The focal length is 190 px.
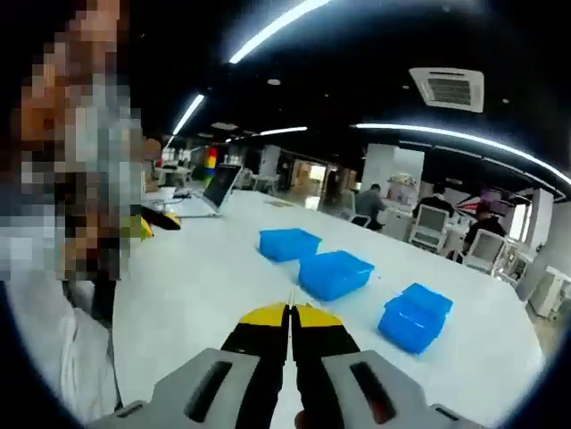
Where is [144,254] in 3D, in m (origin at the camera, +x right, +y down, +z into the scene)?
(-0.387, 0.103, 0.394)

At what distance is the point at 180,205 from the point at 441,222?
2761 mm

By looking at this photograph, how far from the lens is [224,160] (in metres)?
5.353

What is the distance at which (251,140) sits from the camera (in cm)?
517.1

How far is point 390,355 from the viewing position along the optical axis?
220 millimetres

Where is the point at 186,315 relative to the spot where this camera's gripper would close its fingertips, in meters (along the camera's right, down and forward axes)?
(-0.186, 0.115, 0.127)

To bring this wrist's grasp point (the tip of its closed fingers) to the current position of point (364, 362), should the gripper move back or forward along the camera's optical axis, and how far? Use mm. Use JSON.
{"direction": "back", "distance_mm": 76}

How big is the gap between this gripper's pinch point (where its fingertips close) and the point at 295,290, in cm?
29.6

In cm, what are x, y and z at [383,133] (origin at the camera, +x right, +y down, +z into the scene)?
(236.1, -205.7, 398.2)

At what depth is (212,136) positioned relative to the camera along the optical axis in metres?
5.035

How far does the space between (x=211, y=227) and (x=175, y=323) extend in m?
0.504

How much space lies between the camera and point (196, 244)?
1.755 ft

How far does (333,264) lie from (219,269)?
0.308 m

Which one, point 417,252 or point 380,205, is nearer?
point 417,252

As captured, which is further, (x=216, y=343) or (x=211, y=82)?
(x=211, y=82)

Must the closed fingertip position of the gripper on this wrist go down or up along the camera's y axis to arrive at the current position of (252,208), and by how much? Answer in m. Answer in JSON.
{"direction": "up", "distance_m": 0.102}

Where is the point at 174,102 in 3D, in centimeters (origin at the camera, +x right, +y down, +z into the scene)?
(-278.8, -277.4, 337.2)

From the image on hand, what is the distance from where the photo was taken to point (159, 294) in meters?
0.280

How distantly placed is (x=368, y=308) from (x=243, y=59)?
3.172 meters

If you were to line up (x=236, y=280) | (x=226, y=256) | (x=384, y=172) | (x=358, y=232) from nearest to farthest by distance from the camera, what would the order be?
(x=236, y=280)
(x=226, y=256)
(x=358, y=232)
(x=384, y=172)

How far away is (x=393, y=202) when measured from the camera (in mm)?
3546

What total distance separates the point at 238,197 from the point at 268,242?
102.4cm

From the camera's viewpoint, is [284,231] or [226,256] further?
[284,231]

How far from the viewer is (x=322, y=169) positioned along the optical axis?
4751 millimetres

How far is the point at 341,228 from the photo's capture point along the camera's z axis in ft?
3.436

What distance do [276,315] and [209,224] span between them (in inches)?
28.18

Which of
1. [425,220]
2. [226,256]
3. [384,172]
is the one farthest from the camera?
[384,172]
